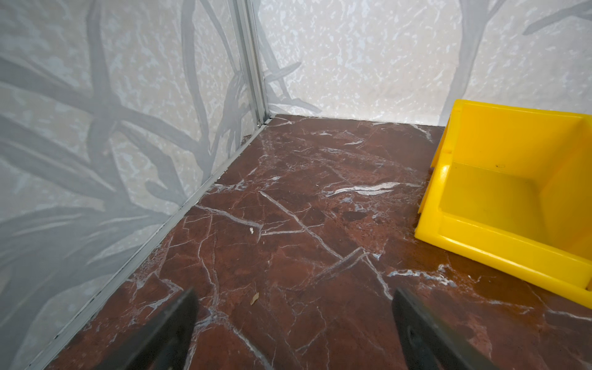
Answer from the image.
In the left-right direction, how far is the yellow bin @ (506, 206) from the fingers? 238 mm right
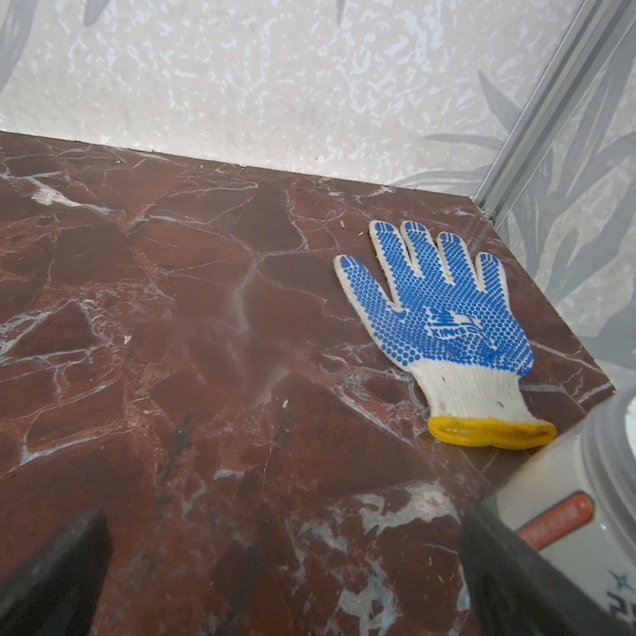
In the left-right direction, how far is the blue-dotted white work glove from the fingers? 125 mm right
